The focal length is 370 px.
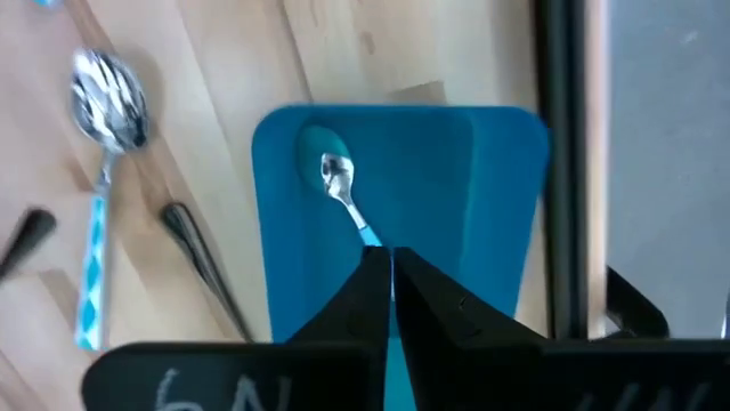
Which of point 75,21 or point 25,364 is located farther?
point 25,364

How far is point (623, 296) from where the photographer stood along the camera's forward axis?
0.870ft

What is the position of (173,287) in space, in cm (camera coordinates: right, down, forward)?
(-12.7, 5.6, 24.9)

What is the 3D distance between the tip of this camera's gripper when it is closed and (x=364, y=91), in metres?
0.13

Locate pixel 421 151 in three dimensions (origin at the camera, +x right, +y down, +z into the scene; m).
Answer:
(0.036, -0.032, 0.225)

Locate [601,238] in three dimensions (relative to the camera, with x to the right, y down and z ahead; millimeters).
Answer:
(160, 23, 247)

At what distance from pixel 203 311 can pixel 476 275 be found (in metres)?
0.19

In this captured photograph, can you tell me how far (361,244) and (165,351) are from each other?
21.1cm

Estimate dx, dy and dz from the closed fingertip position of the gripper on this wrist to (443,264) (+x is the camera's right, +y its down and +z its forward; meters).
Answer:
(0.044, 0.022, 0.142)

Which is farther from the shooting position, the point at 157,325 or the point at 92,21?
the point at 157,325

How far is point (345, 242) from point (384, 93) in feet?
0.32

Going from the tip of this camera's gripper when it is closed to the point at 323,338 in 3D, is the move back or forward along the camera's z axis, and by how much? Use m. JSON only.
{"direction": "back", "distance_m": 0.050}

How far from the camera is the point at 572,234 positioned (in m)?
0.24

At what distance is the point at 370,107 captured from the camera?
21.1 cm

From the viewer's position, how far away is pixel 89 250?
0.23 metres

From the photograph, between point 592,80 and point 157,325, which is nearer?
point 592,80

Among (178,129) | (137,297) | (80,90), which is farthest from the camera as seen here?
(137,297)

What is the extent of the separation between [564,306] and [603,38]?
0.561ft

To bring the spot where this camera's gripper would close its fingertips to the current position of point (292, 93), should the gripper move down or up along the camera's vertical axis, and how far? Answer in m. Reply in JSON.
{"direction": "up", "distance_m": 0.081}

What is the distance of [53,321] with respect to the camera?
0.827 ft

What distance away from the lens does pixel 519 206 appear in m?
0.21

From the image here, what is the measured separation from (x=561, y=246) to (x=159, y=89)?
26.3cm

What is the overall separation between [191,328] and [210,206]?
9.4cm

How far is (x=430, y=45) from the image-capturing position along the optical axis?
0.679 ft

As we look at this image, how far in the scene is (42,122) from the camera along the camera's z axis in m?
0.21

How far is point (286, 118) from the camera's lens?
21.3 cm

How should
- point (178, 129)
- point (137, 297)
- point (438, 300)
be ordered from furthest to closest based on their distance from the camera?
1. point (137, 297)
2. point (178, 129)
3. point (438, 300)
